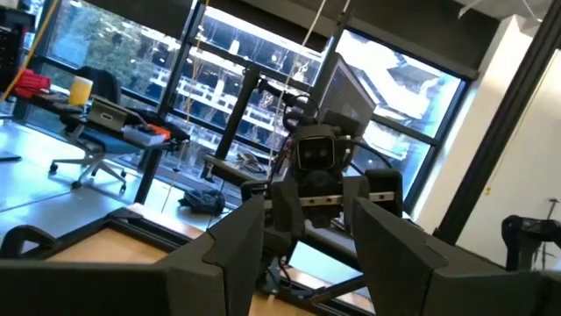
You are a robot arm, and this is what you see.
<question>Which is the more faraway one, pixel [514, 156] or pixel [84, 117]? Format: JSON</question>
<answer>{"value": "pixel [514, 156]"}</answer>
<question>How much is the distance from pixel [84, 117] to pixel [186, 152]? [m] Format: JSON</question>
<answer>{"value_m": 1.62}</answer>
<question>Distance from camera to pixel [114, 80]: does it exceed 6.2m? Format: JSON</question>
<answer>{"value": false}</answer>
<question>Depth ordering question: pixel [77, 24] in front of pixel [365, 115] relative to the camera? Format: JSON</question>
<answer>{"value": false}</answer>
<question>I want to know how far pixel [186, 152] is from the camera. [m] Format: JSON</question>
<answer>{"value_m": 3.52}</answer>
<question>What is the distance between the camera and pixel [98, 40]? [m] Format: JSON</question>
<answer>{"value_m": 3.39}</answer>
